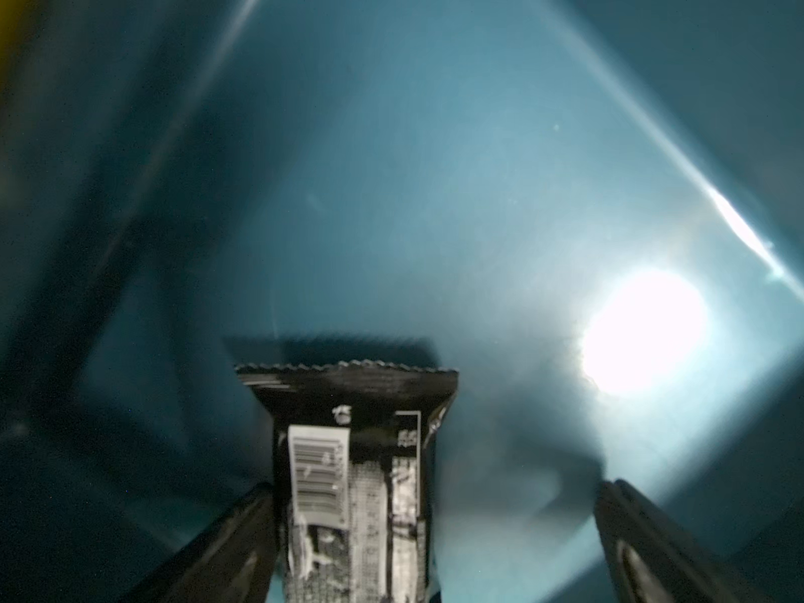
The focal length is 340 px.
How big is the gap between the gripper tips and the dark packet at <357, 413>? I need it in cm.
3.3
